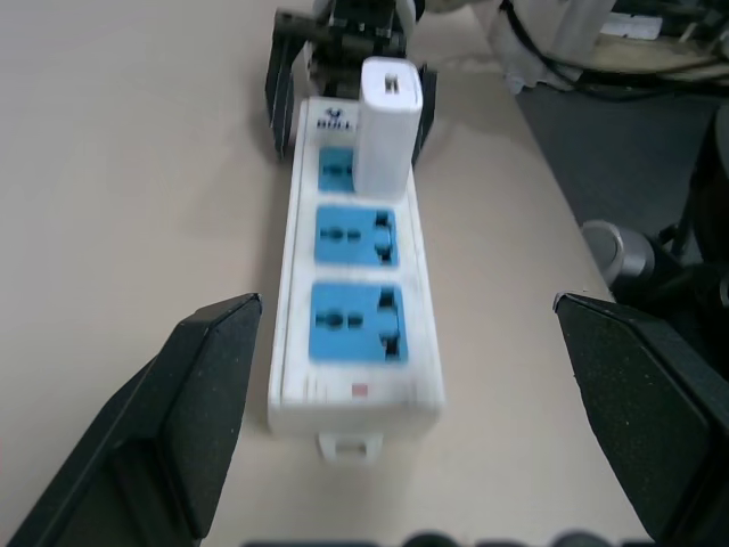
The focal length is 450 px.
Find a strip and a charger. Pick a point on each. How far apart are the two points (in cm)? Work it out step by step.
Strip: pixel (357, 331), depth ≈ 15.4 cm
Charger: pixel (387, 125), depth ≈ 16.7 cm
Offset across the image ≈ 7.6 cm
Depth offset = 16.7 − 15.4 = 1.3 cm
Distance = √(offset across the image² + depth offset²) = √(7.6² + 1.3²) = 7.7 cm
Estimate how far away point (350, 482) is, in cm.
15.4
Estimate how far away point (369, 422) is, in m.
0.15
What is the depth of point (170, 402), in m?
0.06
